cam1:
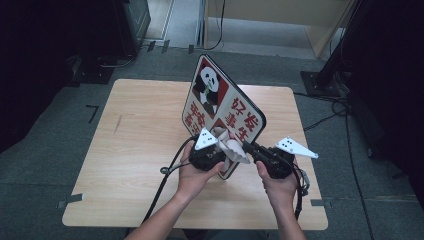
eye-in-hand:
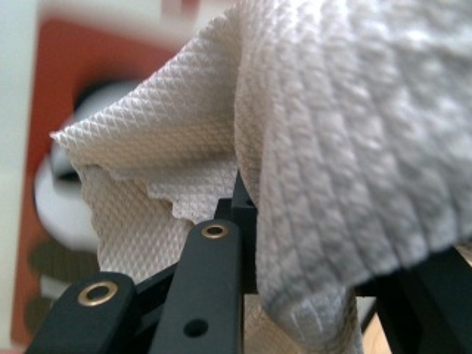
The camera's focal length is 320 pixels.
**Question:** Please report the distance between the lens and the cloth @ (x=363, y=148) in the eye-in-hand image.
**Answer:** 5.2 cm

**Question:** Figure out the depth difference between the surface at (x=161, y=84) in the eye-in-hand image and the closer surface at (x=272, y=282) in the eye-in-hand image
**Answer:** 3.4 cm

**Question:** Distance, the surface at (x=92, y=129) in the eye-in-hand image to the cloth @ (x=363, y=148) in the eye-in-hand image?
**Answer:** 9.1 cm

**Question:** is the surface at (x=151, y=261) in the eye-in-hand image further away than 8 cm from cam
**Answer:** Yes

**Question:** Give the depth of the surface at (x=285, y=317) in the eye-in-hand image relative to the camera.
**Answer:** 6.5 cm

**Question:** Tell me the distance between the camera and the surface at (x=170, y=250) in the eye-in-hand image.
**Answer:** 12.9 cm

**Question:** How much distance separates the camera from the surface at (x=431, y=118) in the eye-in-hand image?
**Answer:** 4.8 cm

